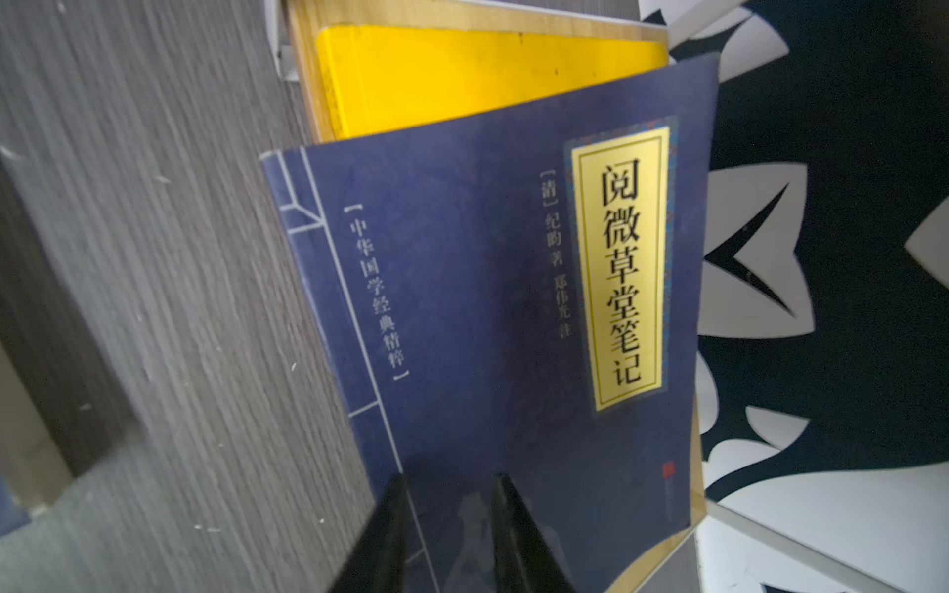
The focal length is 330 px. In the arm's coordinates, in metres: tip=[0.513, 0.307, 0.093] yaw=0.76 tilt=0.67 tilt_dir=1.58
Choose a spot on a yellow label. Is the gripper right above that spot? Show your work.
Yellow label: at (621, 167)
Where the gripper would land: (440, 480)
Error right in the picture ≈ 0.051 m
Error up in the picture ≈ 0.088 m
Picture right, in the arm's axes = (cos(yaw), sin(yaw)) = (cos(0.76), sin(0.76)) = (0.725, 0.689)
Picture up, in the arm's axes = (-sin(yaw), cos(yaw)) = (-0.689, 0.725)
Move = error right × picture right + error up × picture up = 0.051 × (0.725, 0.689) + 0.088 × (-0.689, 0.725) = (-0.024, 0.099) m
New position = tip + move = (0.513, 0.307) + (-0.024, 0.099) = (0.489, 0.406) m
Length of the move = √((-0.024)² + 0.099²) = 0.102 m
Lined up (within 0.02 m)? 0.102 ≥ 0.02, so no
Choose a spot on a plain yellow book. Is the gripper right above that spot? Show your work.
Plain yellow book: at (403, 77)
Where the gripper would land: (440, 480)
Error right in the picture ≈ -0.008 m
Error up in the picture ≈ 0.114 m
Picture right, in the arm's axes = (cos(yaw), sin(yaw)) = (cos(0.76), sin(0.76)) = (0.725, 0.689)
Picture up, in the arm's axes = (-sin(yaw), cos(yaw)) = (-0.689, 0.725)
Move = error right × picture right + error up × picture up = -0.008 × (0.725, 0.689) + 0.114 × (-0.689, 0.725) = (-0.084, 0.077) m
New position = tip + move = (0.513, 0.307) + (-0.084, 0.077) = (0.429, 0.384) m
Length of the move = √((-0.084)² + 0.077²) = 0.114 m
Lined up (within 0.02 m)? 0.114 ≥ 0.02, so no
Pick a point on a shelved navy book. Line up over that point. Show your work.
Shelved navy book: at (496, 239)
Where the gripper would land: (440, 480)
Error right in the picture ≈ 0.012 m
Error up in the picture ≈ 0.066 m
Picture right, in the arm's axes = (cos(yaw), sin(yaw)) = (cos(0.76), sin(0.76)) = (0.725, 0.689)
Picture up, in the arm's axes = (-sin(yaw), cos(yaw)) = (-0.689, 0.725)
Move = error right × picture right + error up × picture up = 0.012 × (0.725, 0.689) + 0.066 × (-0.689, 0.725) = (-0.037, 0.056) m
New position = tip + move = (0.513, 0.307) + (-0.037, 0.056) = (0.476, 0.363) m
Length of the move = √((-0.037)² + 0.056²) = 0.067 m
Lined up before moving (within 0.02 m)? 0.067 ≥ 0.02, so no
